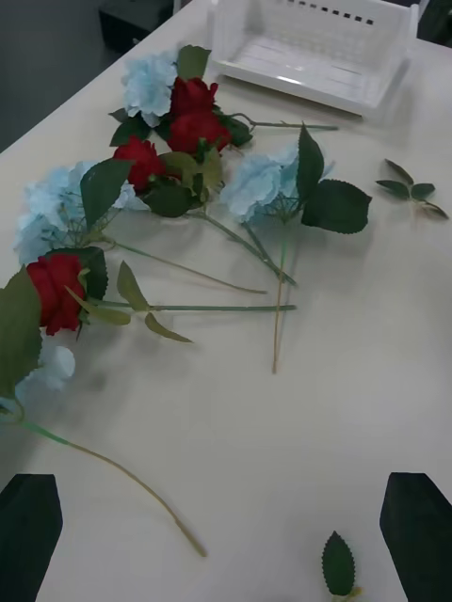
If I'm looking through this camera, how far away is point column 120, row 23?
About 83.9 in.
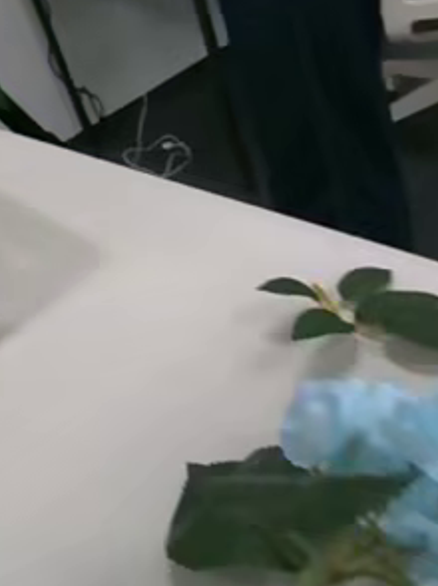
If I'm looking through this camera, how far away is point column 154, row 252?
About 25.5 in.
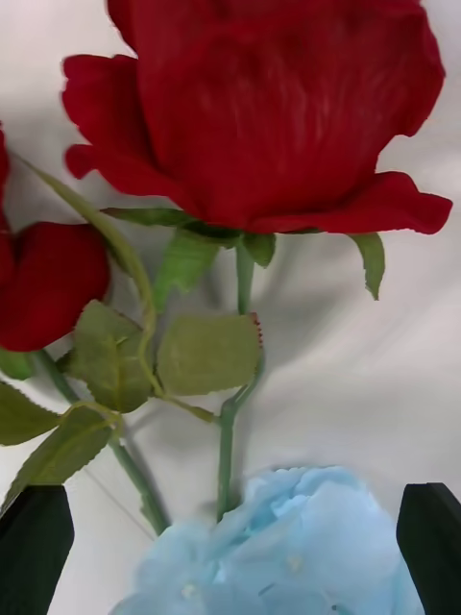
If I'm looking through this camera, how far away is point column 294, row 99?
About 2.7 in.
